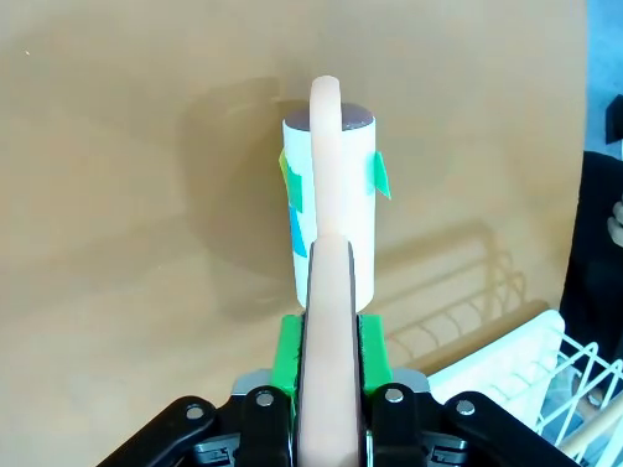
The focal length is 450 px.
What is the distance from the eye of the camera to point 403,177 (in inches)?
10.43

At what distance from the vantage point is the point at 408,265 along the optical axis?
0.295 meters

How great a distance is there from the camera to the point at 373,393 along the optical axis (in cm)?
10.4

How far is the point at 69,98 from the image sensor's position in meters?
0.177

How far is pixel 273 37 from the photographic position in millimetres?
203

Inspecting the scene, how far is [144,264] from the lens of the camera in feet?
0.736

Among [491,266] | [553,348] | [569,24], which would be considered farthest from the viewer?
[553,348]

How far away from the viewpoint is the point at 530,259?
35.1 cm

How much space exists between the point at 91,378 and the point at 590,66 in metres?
1.742

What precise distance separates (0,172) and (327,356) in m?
0.174

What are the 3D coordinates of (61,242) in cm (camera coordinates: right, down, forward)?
(-12.5, 0.5, 20.1)

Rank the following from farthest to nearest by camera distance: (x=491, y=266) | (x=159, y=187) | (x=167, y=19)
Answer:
(x=491, y=266)
(x=159, y=187)
(x=167, y=19)

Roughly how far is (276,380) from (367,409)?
0.080 feet

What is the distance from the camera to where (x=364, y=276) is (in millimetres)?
198

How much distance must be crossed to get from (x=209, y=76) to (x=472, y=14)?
16.0 centimetres

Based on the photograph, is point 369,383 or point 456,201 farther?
point 456,201

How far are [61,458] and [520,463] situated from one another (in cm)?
29.8

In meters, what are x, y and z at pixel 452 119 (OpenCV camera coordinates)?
(0.087, -0.070, 0.262)

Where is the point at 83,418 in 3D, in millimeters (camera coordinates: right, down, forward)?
(-146, 118, 245)

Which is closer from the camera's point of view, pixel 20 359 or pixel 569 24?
pixel 20 359

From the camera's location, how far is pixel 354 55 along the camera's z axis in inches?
8.73

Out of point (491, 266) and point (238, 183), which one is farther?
point (491, 266)

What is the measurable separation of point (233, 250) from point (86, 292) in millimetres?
84
